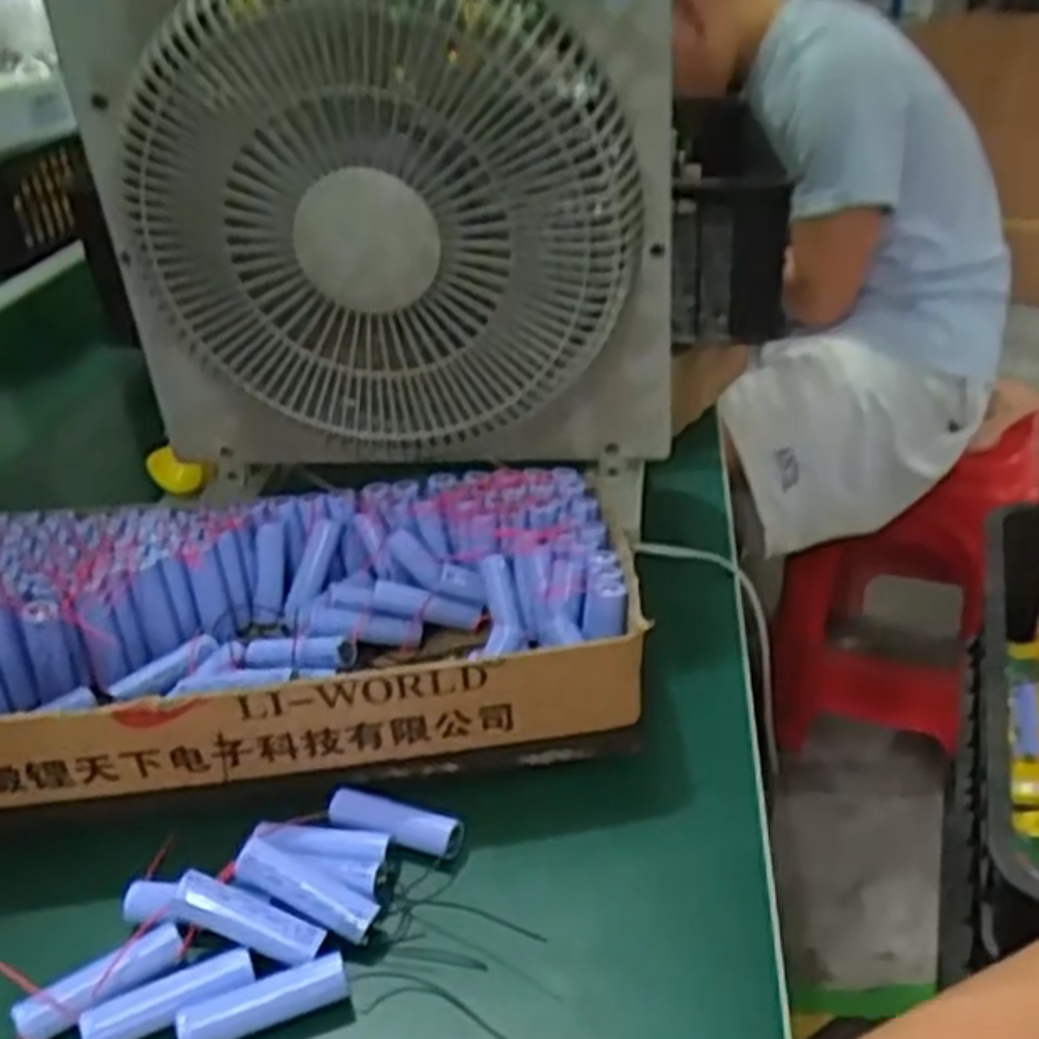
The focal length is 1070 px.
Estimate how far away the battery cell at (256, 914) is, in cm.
44.9
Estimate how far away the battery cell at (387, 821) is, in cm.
50.9
